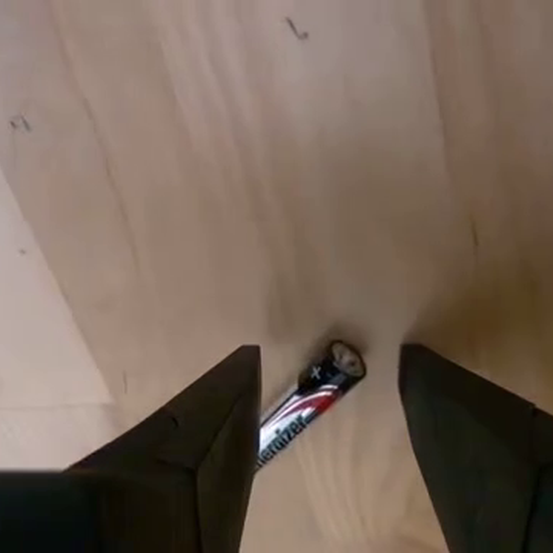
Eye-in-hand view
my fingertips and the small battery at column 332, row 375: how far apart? 0.6 centimeters, roughly.
